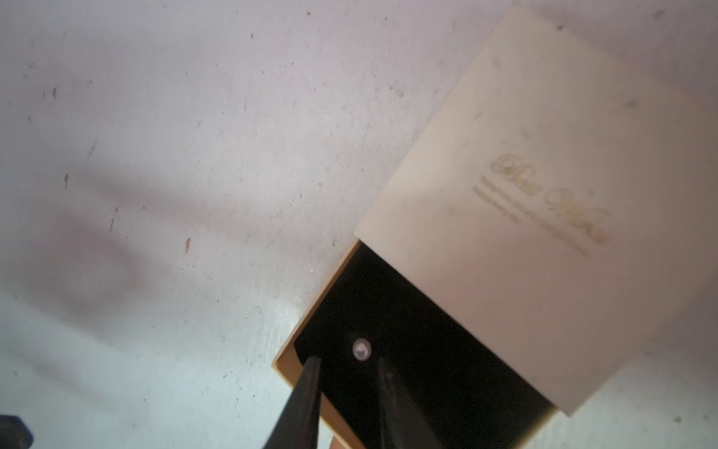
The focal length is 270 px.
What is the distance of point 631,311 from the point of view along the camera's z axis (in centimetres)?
8.9

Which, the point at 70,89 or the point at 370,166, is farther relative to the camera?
the point at 70,89

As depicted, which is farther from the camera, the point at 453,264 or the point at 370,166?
the point at 370,166

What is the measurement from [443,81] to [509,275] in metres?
0.090

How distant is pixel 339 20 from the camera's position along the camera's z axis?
0.467 ft

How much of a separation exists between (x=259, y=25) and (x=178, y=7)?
2.51 inches

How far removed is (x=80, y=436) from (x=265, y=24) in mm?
302

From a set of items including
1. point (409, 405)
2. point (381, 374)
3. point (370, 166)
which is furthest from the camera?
point (370, 166)

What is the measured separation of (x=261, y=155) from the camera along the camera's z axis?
6.06 inches

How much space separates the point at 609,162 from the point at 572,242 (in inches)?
1.11

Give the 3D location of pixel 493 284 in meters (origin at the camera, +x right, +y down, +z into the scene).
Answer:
(0.048, 0.020, 0.098)

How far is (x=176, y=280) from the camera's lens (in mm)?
170

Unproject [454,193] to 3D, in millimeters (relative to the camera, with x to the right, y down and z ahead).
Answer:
(36, -11, 103)

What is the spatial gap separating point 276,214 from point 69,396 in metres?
0.217

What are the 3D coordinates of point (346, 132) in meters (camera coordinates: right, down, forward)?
(-0.007, -0.046, 0.142)

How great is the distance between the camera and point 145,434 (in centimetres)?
17.8

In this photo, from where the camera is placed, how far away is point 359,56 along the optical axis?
14.1 centimetres

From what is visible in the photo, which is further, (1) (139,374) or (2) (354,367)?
(1) (139,374)

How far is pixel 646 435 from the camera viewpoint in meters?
0.117

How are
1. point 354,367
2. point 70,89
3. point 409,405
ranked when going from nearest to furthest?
point 409,405
point 354,367
point 70,89

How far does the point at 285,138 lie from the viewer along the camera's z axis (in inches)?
5.92

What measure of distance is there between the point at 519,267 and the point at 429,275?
3.1cm

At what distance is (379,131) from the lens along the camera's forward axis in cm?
13.8
